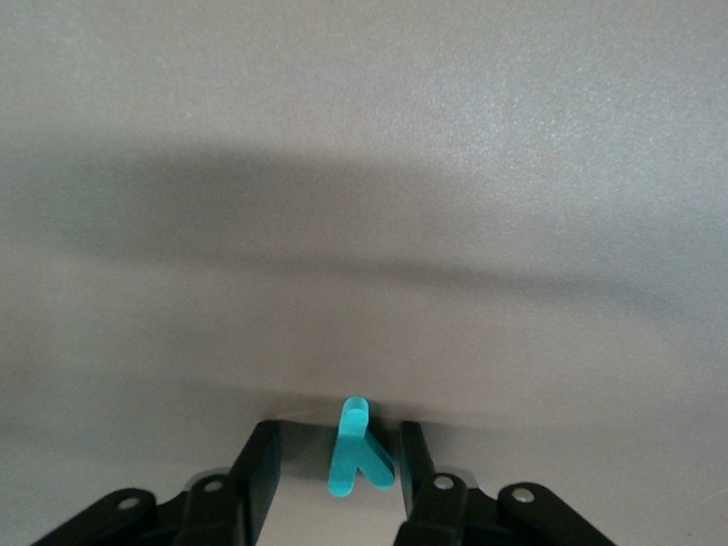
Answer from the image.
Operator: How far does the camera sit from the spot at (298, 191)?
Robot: 13.3 cm
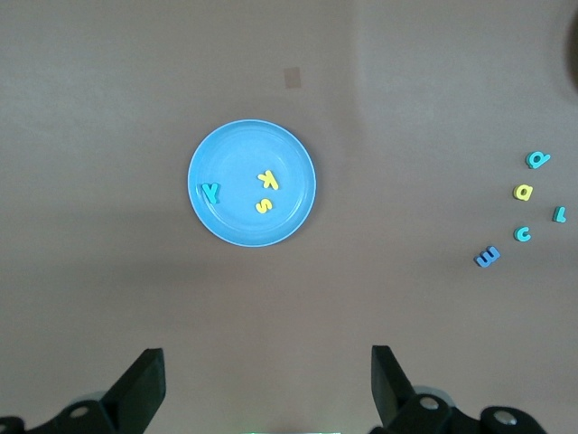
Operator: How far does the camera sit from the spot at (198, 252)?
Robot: 58.8 cm
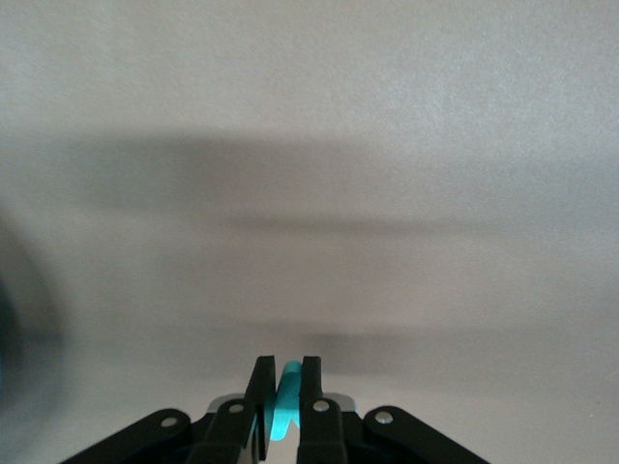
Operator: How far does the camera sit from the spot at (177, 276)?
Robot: 17.5 cm
